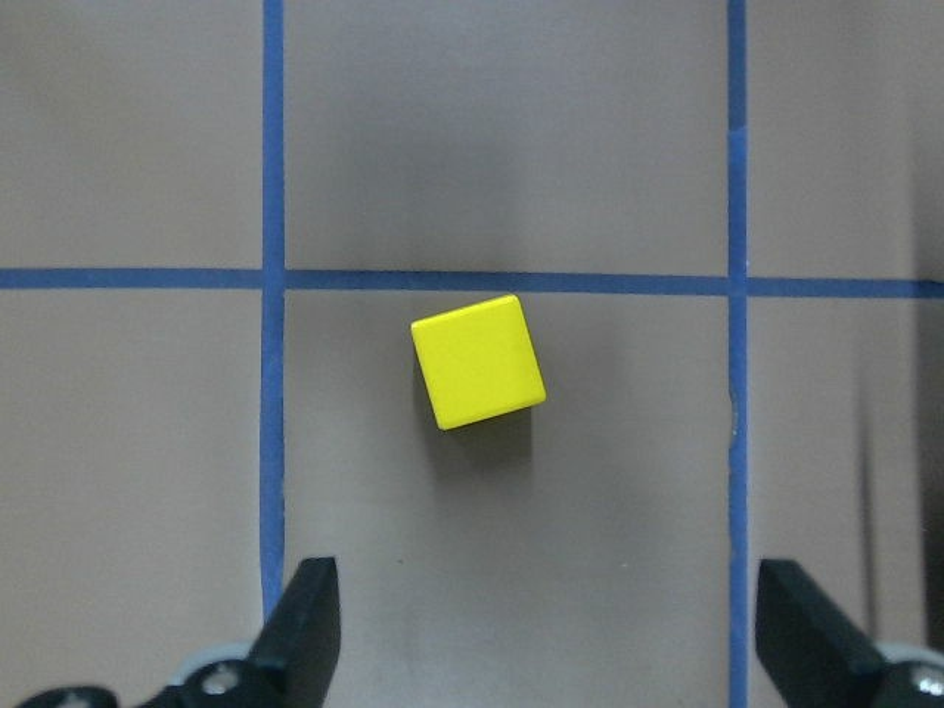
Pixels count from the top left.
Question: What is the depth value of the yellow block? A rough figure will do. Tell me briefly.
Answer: In this image, the depth of the yellow block is roughly 0.30 metres.

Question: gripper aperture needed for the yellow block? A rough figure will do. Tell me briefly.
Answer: The real width of the yellow block is roughly 0.05 metres.

